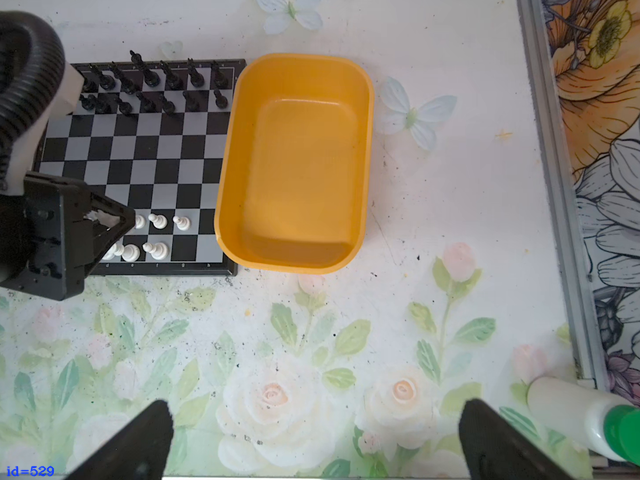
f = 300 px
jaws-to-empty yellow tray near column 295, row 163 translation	left by 2.4cm; up by 0.0cm; forward by 34.1cm
